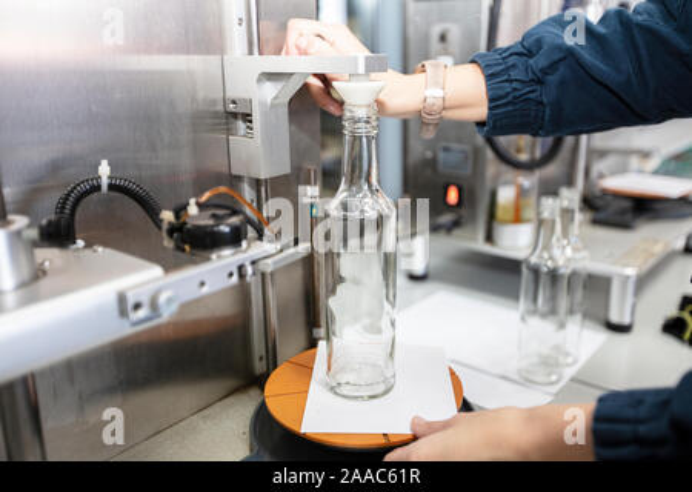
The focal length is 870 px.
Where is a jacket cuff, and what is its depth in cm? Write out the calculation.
Position in the image: (509, 93)
Opposite edges: (502, 48), (519, 134)
Span in pixels = sqrt((519 - 502)^2 + (134 - 48)^2) = 88 px
Real span: about 8.7 cm
Depth = focal length * real span / span in pixels = 870 * 8.7 / 88 = 86.0 cm
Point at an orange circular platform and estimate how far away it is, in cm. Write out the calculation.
Position in the image: (296, 400)
Opposite edges: (265, 389), (459, 406)
Span in pixels = sqrt((459 - 265)^2 + (406 - 389)^2) = 195 px
Real span: about 16.4 cm
Depth = focal length * real span / span in pixels = 870 * 16.4 / 195 = 73.2 cm
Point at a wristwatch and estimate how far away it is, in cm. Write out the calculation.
Position in the image: (432, 96)
Opposite edges: (428, 139), (434, 60)
Span in pixels = sqrt((434 - 428)^2 + (139 - 60)^2) = 79 px
Real span: about 7.9 cm
Depth = focal length * real span / span in pixels = 870 * 7.9 / 79 = 87.0 cm
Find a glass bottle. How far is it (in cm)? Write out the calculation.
Position in the image: (362, 259)
Opposite edges: (359, 83), (362, 397)
Span in pixels = sqrt((362 - 359)^2 + (397 - 83)^2) = 314 px
Real span: about 27.5 cm
Depth = focal length * real span / span in pixels = 870 * 27.5 / 314 = 76.2 cm
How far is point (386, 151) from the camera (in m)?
1.393
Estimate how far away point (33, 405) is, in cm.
67.8
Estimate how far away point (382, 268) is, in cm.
76.8
